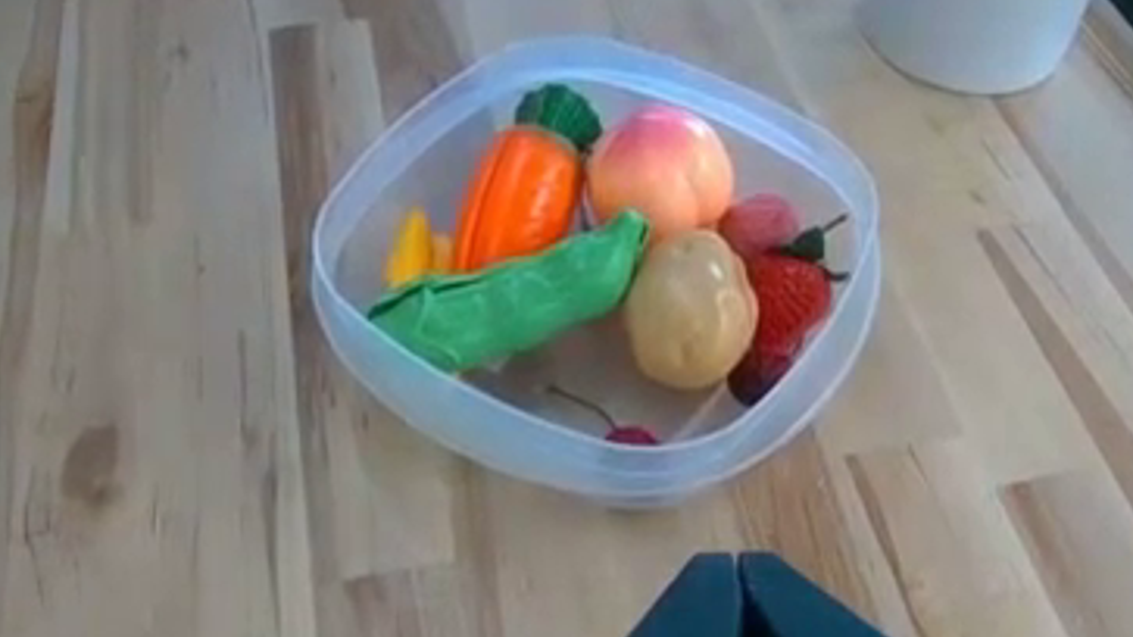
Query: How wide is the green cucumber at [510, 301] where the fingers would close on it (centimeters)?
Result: 3.1 centimeters
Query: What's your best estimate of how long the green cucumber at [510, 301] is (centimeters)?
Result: 8.7 centimeters
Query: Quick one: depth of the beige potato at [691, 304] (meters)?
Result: 0.338 meters
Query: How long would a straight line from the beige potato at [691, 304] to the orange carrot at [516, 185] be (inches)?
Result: 3.0 inches
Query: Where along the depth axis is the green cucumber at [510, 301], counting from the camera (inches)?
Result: 13.3 inches
